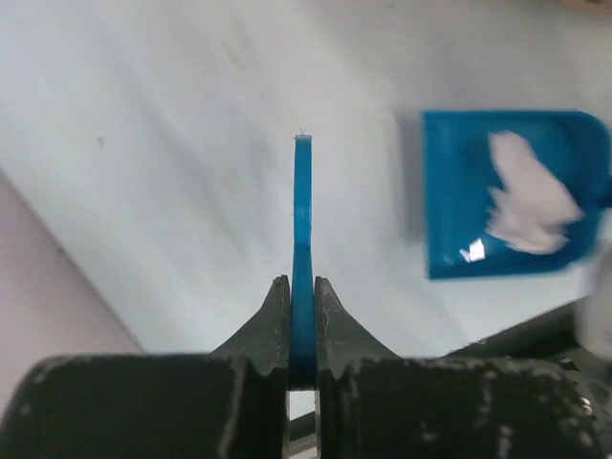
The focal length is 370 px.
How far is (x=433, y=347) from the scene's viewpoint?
0.339m

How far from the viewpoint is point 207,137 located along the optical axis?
30.8 cm

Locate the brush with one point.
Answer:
(301, 249)

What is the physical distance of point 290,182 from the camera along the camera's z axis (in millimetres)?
310

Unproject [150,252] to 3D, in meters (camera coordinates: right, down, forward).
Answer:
(-0.149, 0.019, 0.349)

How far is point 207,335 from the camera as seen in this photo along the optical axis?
0.368 metres

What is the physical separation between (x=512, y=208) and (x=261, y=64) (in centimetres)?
21.8

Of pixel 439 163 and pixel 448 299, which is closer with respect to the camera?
pixel 439 163

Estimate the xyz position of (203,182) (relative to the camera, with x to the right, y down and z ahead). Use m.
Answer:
(-0.091, -0.043, 0.320)

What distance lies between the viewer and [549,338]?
33.3cm

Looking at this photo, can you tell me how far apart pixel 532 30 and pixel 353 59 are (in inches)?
4.83

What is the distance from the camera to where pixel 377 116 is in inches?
11.21

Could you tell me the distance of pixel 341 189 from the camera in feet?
1.002

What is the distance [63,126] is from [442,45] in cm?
31.7

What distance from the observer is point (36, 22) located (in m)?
0.299

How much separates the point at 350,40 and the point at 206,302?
0.848 feet

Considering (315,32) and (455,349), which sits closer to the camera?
(315,32)

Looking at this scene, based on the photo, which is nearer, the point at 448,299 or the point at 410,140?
the point at 410,140
